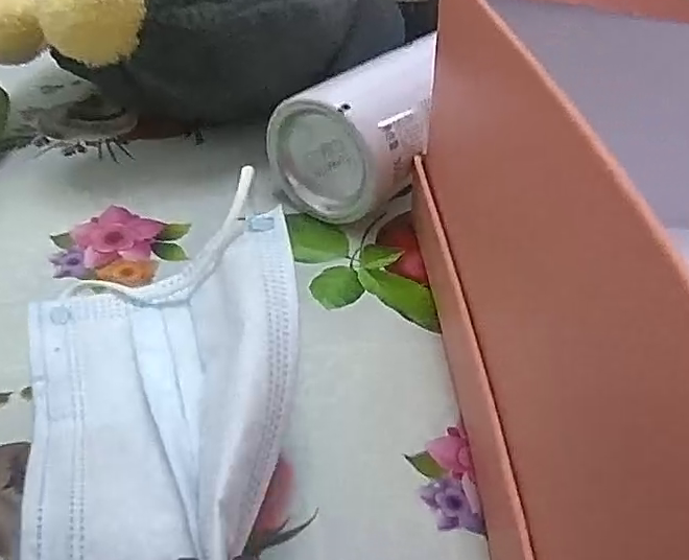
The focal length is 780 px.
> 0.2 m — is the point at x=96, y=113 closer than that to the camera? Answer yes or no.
No
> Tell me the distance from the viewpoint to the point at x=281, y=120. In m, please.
Approximately 0.334 m
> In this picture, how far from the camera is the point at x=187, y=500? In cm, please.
Approximately 17.2 cm
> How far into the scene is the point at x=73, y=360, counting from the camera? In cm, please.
Approximately 21.8 cm
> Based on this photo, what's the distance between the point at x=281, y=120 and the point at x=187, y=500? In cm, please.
Approximately 20.2 cm
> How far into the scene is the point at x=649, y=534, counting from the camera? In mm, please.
Approximately 125 mm
